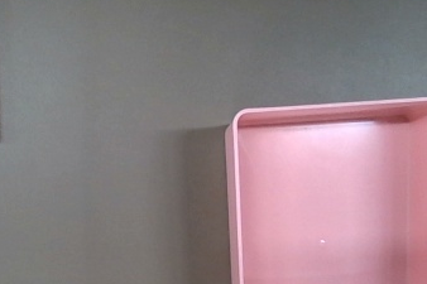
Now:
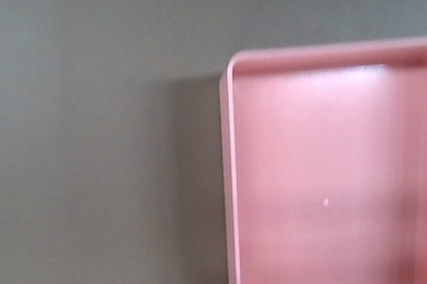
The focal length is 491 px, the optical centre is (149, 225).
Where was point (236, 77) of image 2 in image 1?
[241, 130]
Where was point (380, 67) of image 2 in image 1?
[369, 122]
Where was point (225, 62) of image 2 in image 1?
[230, 117]
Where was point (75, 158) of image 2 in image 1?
[94, 199]
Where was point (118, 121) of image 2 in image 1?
[134, 167]
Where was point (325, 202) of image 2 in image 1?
[321, 242]
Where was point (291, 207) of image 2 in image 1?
[290, 247]
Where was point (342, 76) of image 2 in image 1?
[335, 129]
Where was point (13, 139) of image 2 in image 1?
[38, 181]
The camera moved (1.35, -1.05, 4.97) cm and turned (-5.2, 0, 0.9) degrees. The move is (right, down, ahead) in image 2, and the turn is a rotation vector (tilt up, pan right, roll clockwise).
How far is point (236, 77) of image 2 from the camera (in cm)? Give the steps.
In image 1: (241, 130)
Lens distortion: small
With the camera's turn undone = (241, 130) rotated by (5.2, 0, -0.9) degrees = (241, 81)
Parallax in x = 241 - 236 = 5 px, too small to triangulate
Depth ≈ 51.2 cm
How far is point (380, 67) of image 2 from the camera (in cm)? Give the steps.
In image 1: (369, 122)
Lens distortion: small
With the camera's turn undone = (369, 122) rotated by (5.2, 0, -0.9) degrees = (372, 71)
Parallax in x = 372 - 380 = -8 px, too small to triangulate
Depth ≈ 51.5 cm
